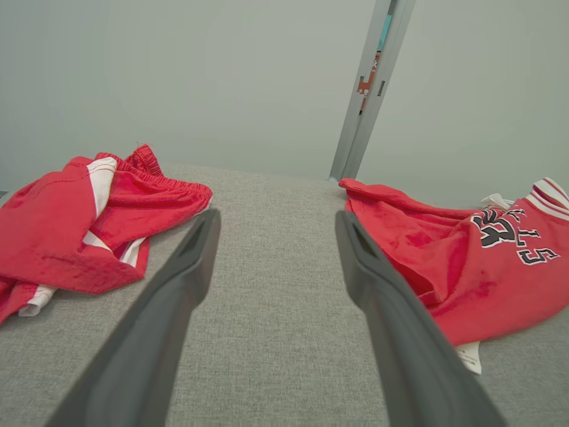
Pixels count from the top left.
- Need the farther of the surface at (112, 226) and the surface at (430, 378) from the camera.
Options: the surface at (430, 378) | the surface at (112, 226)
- the surface at (112, 226)
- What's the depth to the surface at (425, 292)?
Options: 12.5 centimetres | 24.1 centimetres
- 24.1 centimetres
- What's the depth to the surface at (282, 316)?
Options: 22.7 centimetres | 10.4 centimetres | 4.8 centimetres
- 22.7 centimetres
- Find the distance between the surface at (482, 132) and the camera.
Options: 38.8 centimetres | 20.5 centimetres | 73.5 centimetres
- 73.5 centimetres
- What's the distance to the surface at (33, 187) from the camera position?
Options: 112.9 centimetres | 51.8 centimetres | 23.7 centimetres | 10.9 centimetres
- 23.7 centimetres
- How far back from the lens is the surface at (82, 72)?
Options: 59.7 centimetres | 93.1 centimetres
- 59.7 centimetres
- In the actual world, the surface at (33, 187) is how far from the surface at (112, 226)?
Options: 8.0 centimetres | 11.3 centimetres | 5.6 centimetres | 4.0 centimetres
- 8.0 centimetres
